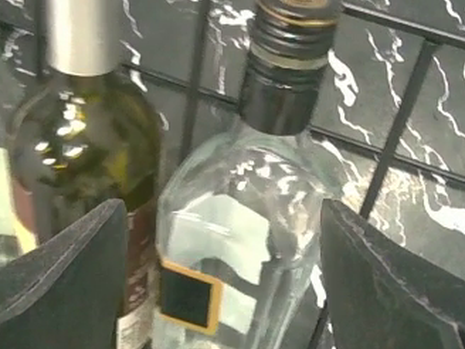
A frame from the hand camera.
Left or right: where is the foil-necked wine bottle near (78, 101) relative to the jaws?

left

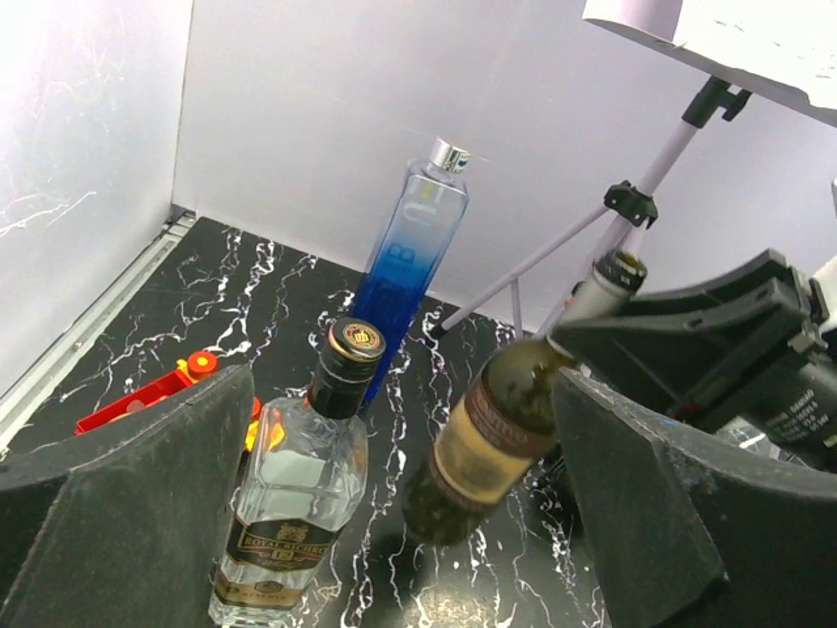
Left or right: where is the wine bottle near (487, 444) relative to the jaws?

right

